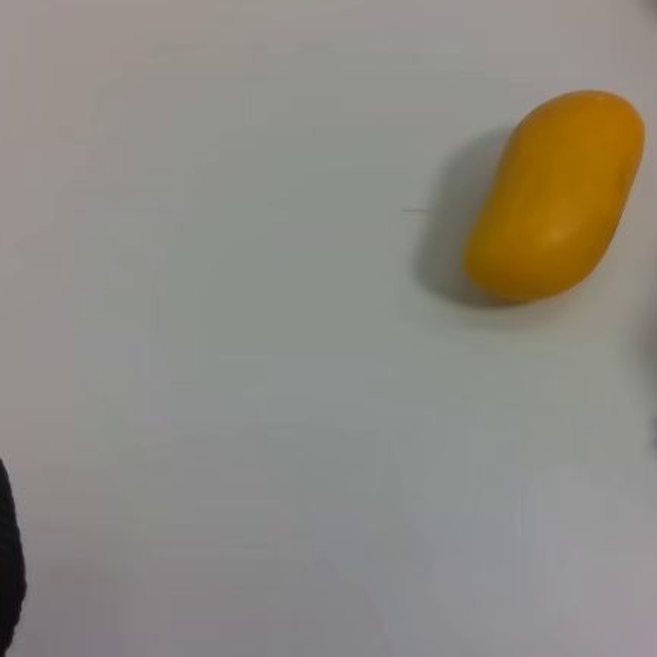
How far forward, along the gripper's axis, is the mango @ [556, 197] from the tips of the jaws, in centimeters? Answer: 20.3 cm
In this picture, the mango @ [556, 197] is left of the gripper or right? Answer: right
